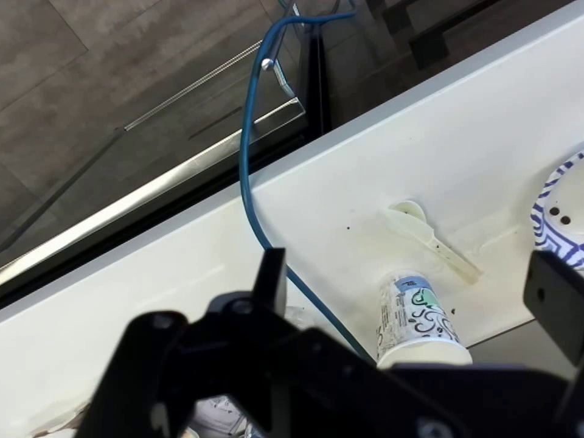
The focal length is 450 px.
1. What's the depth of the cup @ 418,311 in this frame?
It's about 41.1 cm away.
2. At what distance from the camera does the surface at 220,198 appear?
45.3 cm, roughly.
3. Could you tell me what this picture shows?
A dark gripper hovers over a white surface with a patterned paper cup, a pale plastic utensil, a blue-and-white patterned dish and a blue cable running across it, with a wood-look floor beyond.
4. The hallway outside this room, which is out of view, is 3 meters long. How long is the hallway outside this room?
The hallway is 3 meters long.
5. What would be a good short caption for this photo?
Gripper above a cluttered white surface
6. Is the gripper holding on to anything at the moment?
No, the gripper doesn't appear to be holding anything.
